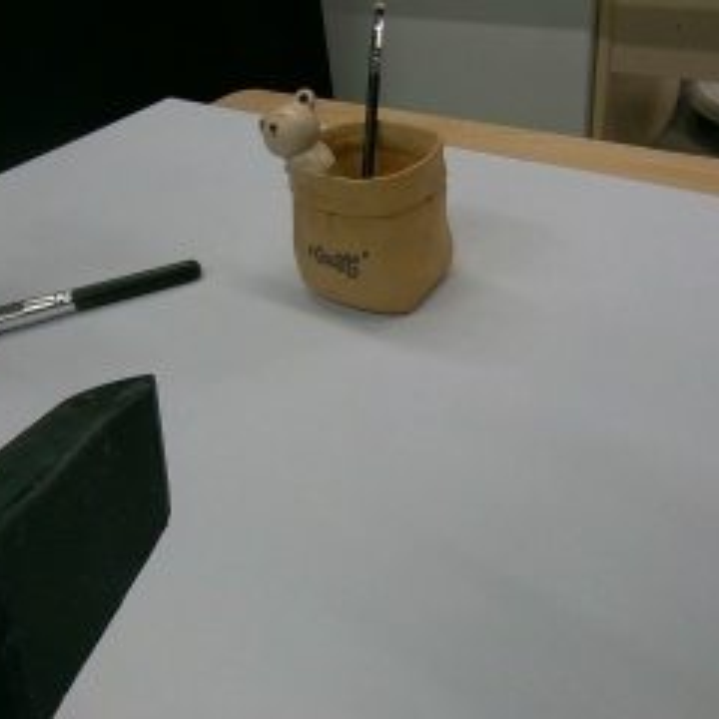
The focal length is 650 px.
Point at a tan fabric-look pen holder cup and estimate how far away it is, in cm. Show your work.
Location: (372, 223)
Edges: (293, 222), (446, 215)
Size in the image = √((446 − 293)² + (222 − 215)²) = 153 px
True size ≈ 7.6 cm
Distance = focal length × true size / size in the image = 650 × 7.6 / 153 = 32.3 cm
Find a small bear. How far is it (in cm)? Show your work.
Location: (289, 127)
Edges: (285, 106), (305, 168)
Size in the image = √((305 − 285)² + (168 − 106)²) = 65 px
True size ≈ 2.9 cm
Distance = focal length × true size / size in the image = 650 × 2.9 / 65 = 29.0 cm
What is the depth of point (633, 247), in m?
0.364
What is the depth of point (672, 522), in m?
0.227
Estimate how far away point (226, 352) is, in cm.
33.2
